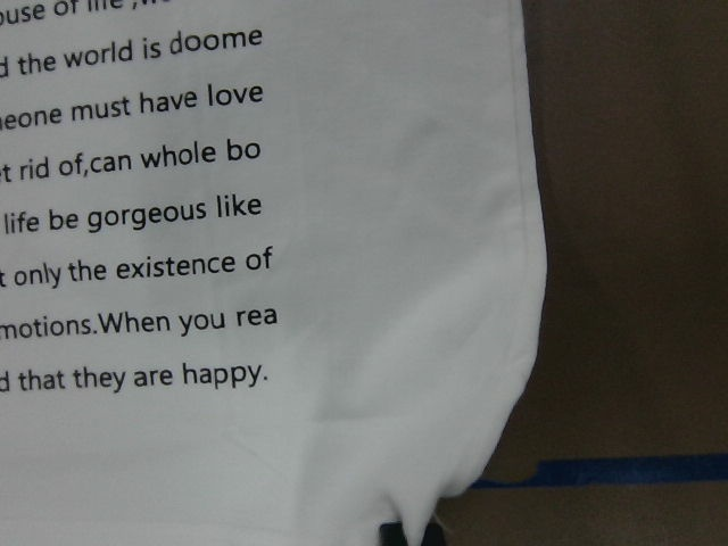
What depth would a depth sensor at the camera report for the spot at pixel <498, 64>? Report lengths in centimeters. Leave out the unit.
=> 19.7
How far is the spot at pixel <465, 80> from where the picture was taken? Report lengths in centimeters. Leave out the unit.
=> 19.9
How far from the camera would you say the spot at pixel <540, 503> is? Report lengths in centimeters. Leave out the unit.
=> 20.0
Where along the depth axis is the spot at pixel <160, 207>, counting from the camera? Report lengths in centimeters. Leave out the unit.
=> 21.2
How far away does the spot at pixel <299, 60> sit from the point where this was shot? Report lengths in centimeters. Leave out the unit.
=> 20.6
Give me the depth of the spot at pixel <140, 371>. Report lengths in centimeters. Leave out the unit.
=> 21.4
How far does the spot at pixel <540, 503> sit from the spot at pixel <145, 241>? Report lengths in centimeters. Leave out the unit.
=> 18.6
